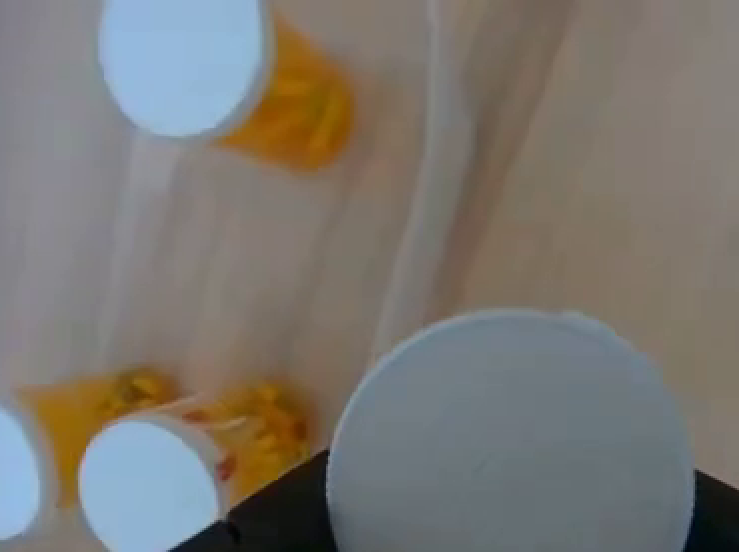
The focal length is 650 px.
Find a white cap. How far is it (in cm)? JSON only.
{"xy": [511, 467], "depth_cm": 8.1}
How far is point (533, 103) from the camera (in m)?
0.20
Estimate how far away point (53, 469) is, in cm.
18.8
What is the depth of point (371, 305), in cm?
22.4
